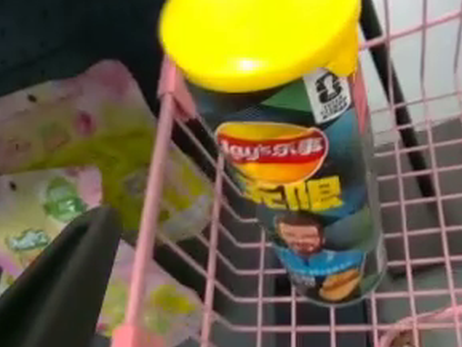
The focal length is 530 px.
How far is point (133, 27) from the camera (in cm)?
46.9
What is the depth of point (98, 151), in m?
0.437
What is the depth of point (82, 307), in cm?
10.1
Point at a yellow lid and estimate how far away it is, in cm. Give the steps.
Position in the image: (262, 10)
Endpoints: (160, 22), (355, 22)
Span in pixels = 355 - 160 = 195 px
Actual span ≈ 6.9 cm
Depth = focal length · actual span / span in pixels = 530 · 6.9 / 195 = 18.8 cm
